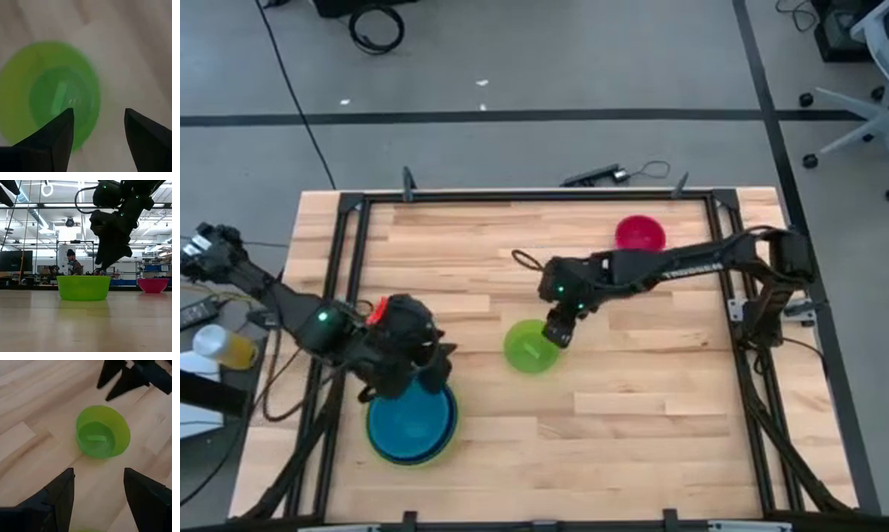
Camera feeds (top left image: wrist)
In camera coordinates, the small green bowl at column 47, row 95 has a depth of 19.9 centimeters.
Measured against the claw, the small green bowl at column 47, row 95 lies left.
